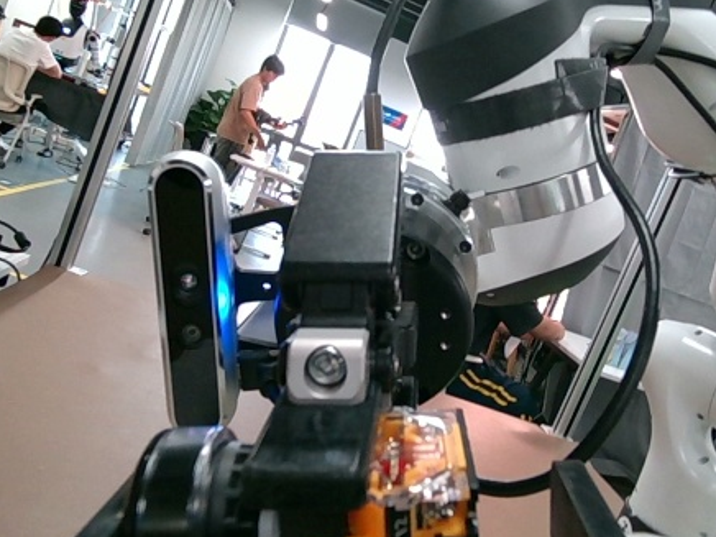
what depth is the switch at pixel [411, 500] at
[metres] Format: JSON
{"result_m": 0.130}

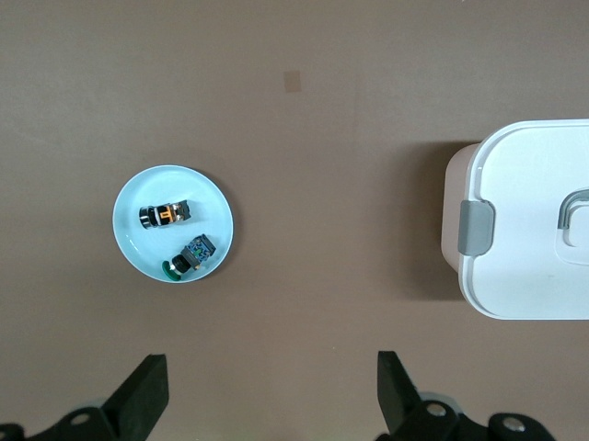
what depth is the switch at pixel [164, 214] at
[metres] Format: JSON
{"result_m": 0.524}

